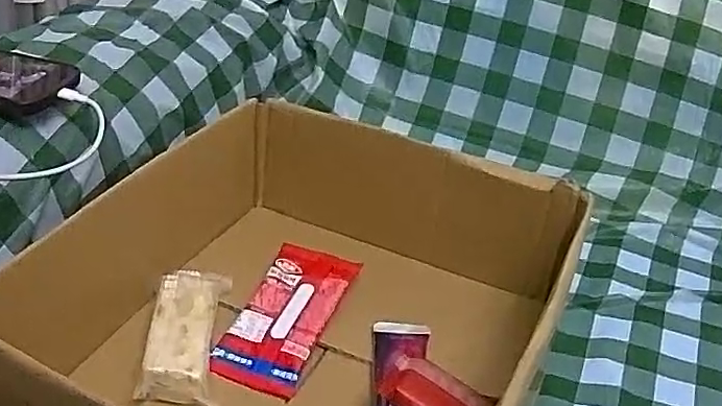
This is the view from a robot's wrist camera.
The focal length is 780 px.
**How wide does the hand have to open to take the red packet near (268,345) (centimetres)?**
5 centimetres or so.

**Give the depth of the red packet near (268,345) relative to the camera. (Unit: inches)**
Maybe 20 inches.

